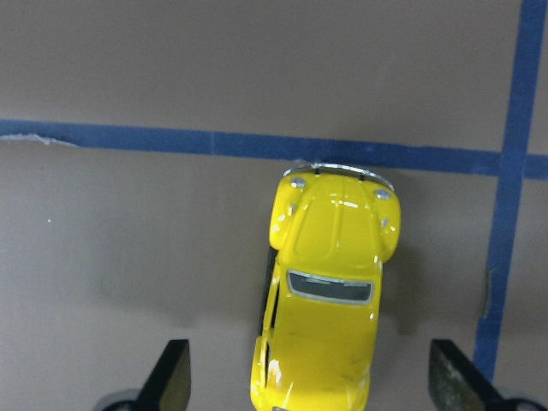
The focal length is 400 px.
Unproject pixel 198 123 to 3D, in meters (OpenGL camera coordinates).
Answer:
(-0.033, 0.034, -0.166)

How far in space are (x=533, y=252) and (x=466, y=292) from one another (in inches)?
1.26

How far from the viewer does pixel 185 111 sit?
166 mm

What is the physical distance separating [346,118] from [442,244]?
0.067 meters

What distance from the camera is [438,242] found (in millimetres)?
167

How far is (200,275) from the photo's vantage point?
174 millimetres

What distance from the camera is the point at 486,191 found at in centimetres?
16.4

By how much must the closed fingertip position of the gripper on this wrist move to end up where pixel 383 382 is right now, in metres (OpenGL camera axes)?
(0.035, -0.020, -0.015)

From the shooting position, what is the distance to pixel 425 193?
0.165 meters

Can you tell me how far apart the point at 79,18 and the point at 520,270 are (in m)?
0.212

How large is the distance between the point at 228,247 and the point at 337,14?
0.106 metres

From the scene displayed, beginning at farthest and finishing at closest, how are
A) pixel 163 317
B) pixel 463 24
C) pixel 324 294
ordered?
pixel 163 317, pixel 463 24, pixel 324 294

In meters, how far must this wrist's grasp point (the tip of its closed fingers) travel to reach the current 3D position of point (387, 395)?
0.048

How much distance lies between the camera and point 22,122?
17.0cm

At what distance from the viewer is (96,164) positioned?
0.558 feet

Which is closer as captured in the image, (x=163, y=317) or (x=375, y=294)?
(x=375, y=294)

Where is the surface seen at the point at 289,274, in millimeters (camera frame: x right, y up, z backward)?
(4, -24, -137)

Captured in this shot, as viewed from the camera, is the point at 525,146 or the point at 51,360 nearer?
the point at 525,146

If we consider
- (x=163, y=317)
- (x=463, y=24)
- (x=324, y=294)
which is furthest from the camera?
(x=163, y=317)

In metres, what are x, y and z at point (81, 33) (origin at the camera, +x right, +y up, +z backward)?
(-0.081, 0.071, -0.164)

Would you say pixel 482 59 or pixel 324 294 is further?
pixel 482 59

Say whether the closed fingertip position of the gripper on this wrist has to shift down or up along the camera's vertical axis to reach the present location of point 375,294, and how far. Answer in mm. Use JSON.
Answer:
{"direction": "up", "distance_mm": 28}

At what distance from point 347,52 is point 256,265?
0.096 meters

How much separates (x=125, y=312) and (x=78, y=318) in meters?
0.022

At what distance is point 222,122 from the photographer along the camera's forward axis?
0.165 m

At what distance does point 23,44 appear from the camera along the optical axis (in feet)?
0.543

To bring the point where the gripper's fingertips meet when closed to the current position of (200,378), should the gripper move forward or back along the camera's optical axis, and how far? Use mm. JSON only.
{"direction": "forward", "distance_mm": 19}
